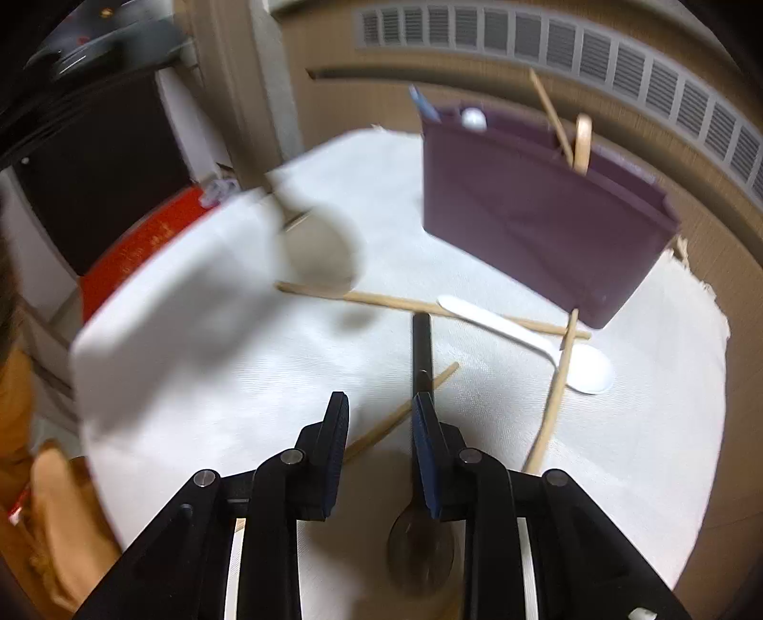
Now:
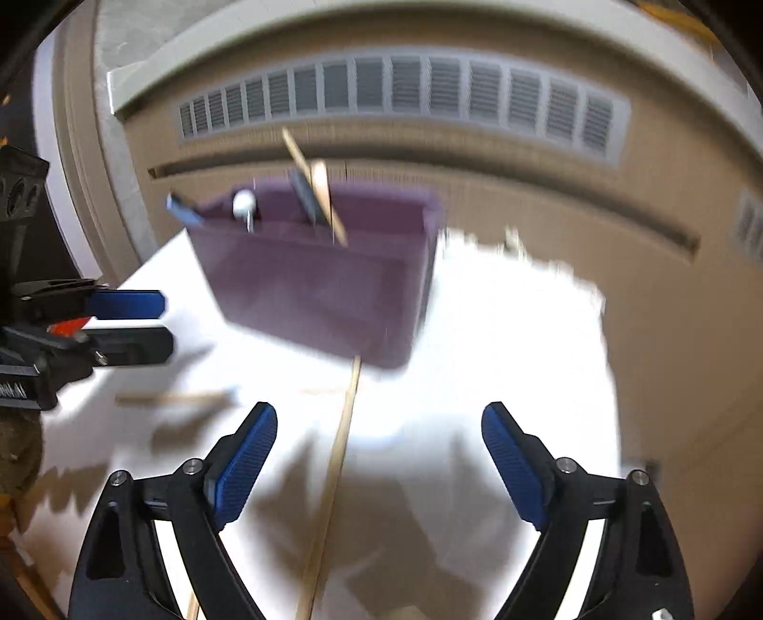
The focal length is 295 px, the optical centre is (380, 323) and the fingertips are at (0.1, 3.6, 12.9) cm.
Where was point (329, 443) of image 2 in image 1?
[544, 380]
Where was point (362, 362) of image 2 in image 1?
[577, 316]
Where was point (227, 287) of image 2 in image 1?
[454, 199]
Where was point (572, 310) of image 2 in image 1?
[708, 330]
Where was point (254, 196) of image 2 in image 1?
[485, 118]
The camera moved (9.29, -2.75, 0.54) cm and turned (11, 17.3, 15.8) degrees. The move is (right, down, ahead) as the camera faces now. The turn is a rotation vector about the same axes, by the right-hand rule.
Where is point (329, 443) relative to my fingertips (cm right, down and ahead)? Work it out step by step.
Same point in image 1: (544, 380)
Lens distortion: too large to triangulate
Depth by eye ≈ 17.0 cm
Right of the camera ≈ -3.2 cm
Down from the camera ≈ 7.5 cm
Offset = (right, down, depth) − fingertips = (-3.2, 7.5, 17.0) − (0.1, 3.6, 12.9) = (-3.3, 3.9, 4.1) cm
Between the fingers? no
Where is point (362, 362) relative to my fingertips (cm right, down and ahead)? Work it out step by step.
Same point in image 1: (577, 316)
Lens distortion: too large to triangulate
Depth by eye ≈ 21.3 cm
Right of the camera = (x − centre x) × depth / focal length = (362 − 380) × 21.3 / 295 = -1.3 cm
Down from the camera = (y − centre y) × depth / focal length = (362 − 323) × 21.3 / 295 = 2.8 cm
Offset = (right, down, depth) − fingertips = (-1.3, 2.8, 21.3) − (0.1, 3.6, 12.9) = (-1.4, -0.8, 8.4) cm
Between the fingers? no
